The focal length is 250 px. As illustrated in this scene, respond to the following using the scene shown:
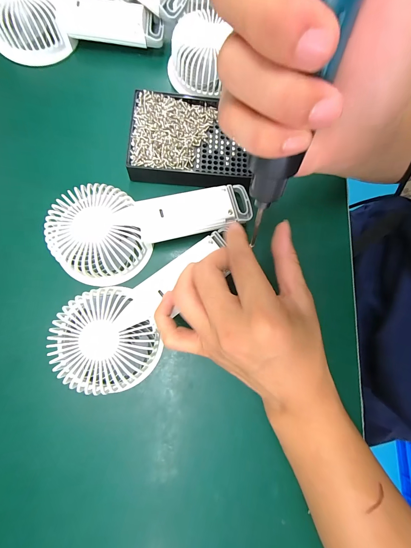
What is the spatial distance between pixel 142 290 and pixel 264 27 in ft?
0.565

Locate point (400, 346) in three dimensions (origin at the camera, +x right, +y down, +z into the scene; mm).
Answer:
(205, 76, 259)

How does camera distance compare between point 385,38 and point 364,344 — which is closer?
point 385,38

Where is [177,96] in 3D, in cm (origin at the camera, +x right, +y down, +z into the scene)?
(-2.9, -18.3, 25.3)

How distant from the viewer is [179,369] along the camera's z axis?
0.731 ft

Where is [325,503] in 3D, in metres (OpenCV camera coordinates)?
(0.083, 0.159, 0.170)

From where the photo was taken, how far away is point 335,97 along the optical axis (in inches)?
3.86

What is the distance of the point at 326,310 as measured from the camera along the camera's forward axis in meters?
0.228

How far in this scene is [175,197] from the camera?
0.228m

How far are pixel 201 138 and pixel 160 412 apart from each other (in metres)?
0.265

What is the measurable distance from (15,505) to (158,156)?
0.322 metres

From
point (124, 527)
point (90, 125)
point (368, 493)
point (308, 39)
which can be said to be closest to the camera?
point (308, 39)

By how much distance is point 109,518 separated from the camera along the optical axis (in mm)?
198

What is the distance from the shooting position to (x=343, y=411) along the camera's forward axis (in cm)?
17.5

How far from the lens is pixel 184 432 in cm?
21.0

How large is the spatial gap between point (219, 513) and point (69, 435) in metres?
0.143

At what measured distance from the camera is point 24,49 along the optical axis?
257mm

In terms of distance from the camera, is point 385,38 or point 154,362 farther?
point 154,362

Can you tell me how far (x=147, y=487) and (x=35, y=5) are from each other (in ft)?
1.508

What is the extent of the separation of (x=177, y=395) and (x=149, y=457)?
0.177 feet

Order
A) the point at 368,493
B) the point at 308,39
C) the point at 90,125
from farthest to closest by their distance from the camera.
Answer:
the point at 90,125 → the point at 368,493 → the point at 308,39

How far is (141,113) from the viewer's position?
9.59 inches

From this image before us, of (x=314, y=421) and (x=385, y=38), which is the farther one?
(x=314, y=421)
